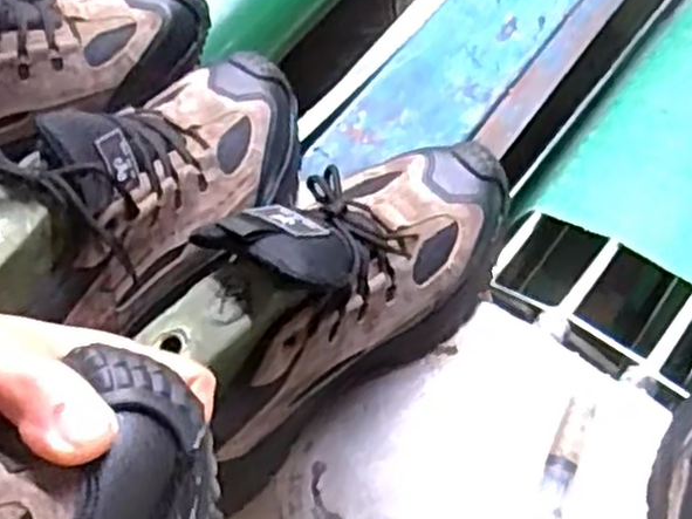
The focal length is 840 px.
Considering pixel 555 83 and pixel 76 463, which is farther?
pixel 555 83

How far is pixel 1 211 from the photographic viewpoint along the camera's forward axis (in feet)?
1.523

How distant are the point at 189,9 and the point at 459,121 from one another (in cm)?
22.3

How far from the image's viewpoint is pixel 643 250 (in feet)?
1.976

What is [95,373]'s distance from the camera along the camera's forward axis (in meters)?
0.288

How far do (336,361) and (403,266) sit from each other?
6.8 cm

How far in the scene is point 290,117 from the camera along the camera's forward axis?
617 millimetres

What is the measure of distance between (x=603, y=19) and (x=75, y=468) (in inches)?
22.36

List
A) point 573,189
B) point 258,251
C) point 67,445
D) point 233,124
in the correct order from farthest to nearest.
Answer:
point 573,189
point 233,124
point 258,251
point 67,445

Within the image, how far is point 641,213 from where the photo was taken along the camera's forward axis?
0.614 meters

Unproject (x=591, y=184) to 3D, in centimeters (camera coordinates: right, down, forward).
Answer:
(19.4, -5.9, 64.6)

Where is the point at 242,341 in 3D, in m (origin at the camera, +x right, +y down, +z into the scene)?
(-0.052, 0.042, 0.432)

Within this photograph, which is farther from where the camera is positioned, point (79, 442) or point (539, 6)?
point (539, 6)

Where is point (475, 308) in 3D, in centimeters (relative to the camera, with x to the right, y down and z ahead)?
(8.9, 3.4, 56.8)

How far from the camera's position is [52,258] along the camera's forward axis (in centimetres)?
47.9

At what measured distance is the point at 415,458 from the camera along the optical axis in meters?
0.534

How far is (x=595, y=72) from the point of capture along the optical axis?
734 millimetres

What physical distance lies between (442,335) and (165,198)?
19.9cm

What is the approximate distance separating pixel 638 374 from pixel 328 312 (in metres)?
0.244

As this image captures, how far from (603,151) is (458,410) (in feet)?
0.857

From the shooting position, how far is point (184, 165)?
1.755 feet

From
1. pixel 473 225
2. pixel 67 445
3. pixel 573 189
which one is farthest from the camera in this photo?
pixel 573 189

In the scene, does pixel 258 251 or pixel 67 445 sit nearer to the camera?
pixel 67 445
